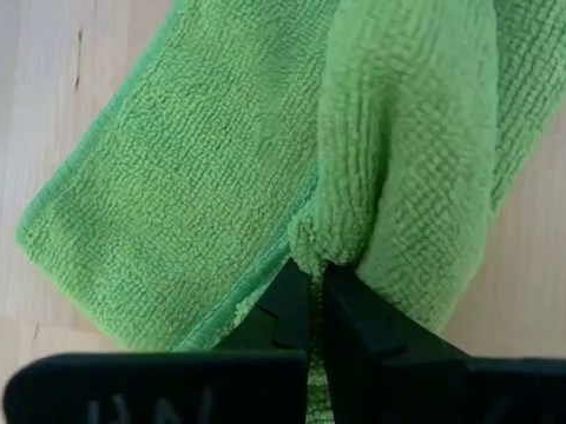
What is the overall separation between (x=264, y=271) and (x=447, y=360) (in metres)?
0.071

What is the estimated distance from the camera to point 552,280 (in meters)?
0.088

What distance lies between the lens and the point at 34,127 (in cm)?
11.7

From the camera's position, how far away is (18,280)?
121 mm

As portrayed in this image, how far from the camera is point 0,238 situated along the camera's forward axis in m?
0.121

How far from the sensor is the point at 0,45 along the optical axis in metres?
0.119

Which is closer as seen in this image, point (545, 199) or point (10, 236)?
point (545, 199)

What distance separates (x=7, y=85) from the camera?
119 mm

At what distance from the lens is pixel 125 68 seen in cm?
11.3

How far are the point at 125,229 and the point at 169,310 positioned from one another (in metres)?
0.028

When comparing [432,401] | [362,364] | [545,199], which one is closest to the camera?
[432,401]

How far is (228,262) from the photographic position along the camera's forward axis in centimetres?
11.0

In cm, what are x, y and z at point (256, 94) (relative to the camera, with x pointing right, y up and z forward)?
(-0.8, 3.4, 11.0)

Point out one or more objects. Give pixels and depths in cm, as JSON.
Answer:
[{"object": "green towel", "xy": [336, 236], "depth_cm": 9.4}]

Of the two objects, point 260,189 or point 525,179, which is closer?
point 525,179

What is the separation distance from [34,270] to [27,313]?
0.048 feet

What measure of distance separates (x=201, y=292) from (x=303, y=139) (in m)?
0.053

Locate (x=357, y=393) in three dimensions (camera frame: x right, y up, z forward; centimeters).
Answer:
(1.4, -3.4, 7.1)
